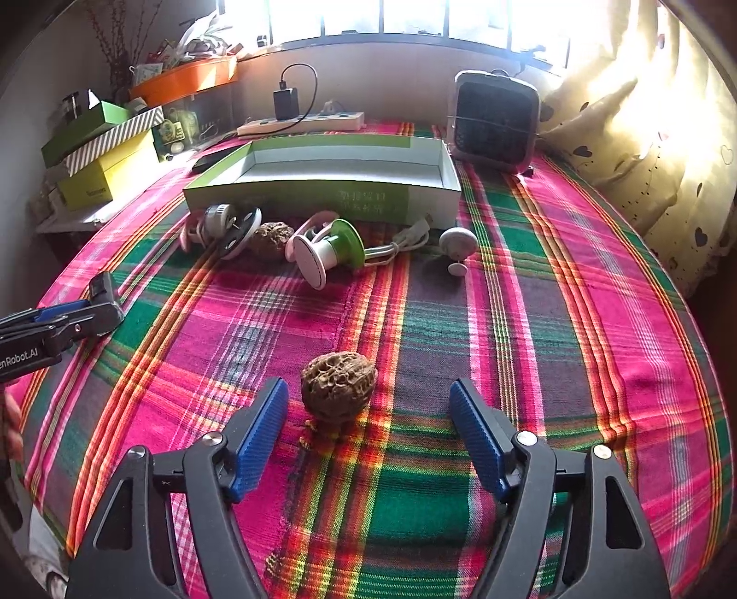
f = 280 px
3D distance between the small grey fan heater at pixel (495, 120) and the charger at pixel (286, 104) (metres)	0.39
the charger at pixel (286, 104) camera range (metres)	0.43
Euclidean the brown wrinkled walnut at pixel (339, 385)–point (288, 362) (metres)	0.04
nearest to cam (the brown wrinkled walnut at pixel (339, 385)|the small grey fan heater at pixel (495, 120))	brown wrinkled walnut
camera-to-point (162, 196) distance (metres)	0.30
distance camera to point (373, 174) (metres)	0.28
